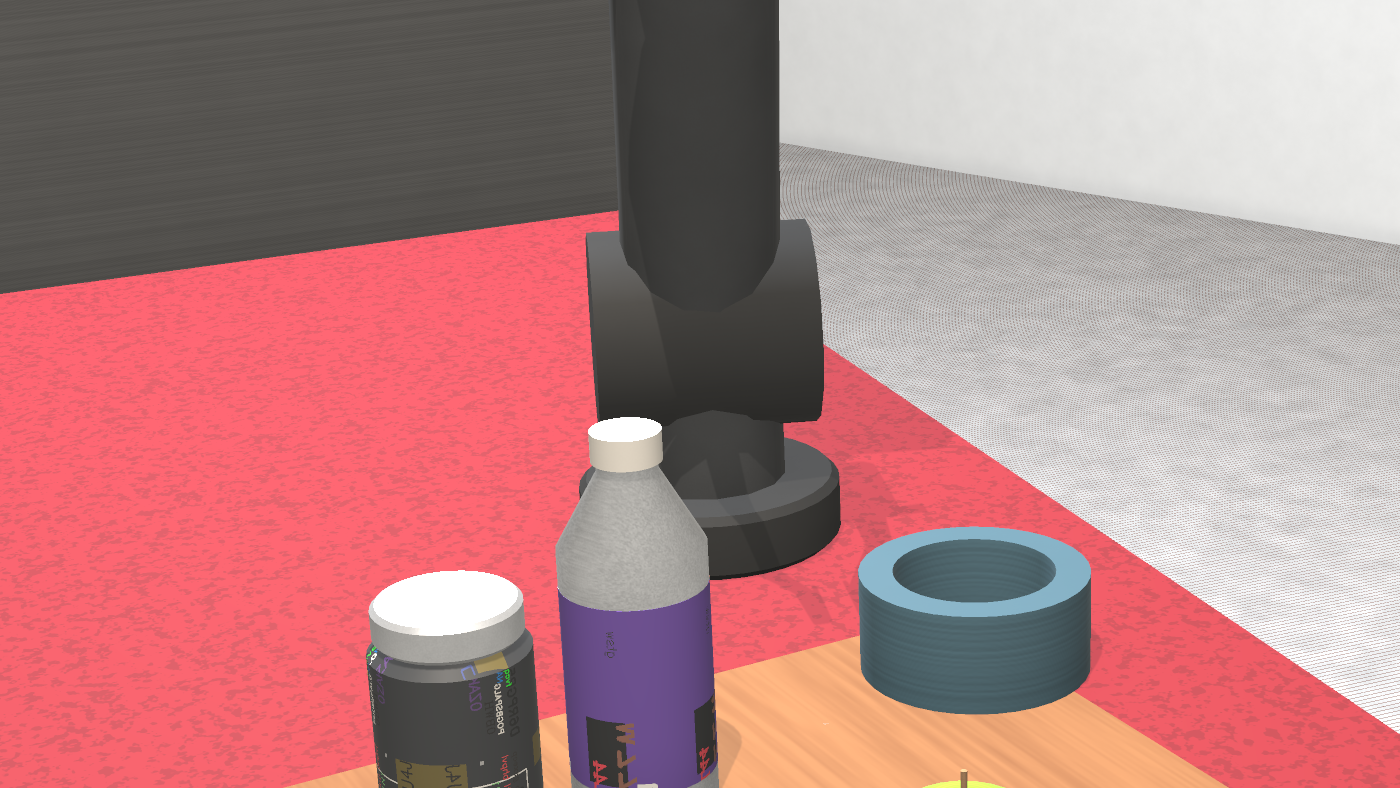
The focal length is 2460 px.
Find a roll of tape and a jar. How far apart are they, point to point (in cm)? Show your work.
Roll of tape: pixel (975, 638), depth ≈ 109.7 cm
Jar: pixel (453, 684), depth ≈ 90.5 cm
Gap in the image plane ≈ 21.4 cm
Depth gap = 109.7 - 90.5 = 19.2 cm
Distance = √(gap in the image plane² + depth gap²) = √(21.4² + 19.2²) = 28.8 cm
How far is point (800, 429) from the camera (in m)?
1.486
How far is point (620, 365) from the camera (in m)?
1.244
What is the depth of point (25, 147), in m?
1.830
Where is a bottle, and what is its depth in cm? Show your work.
Pixel: (636, 623)
Edges: (559, 608), (710, 600)
Apparent size = √((710 - 559)² + (608 - 600)²) = 151 px
True size ≈ 6.2 cm
Distance from the camera = focal length · true size / apparent size = 2460 · 6.2 / 151 = 101.0 cm
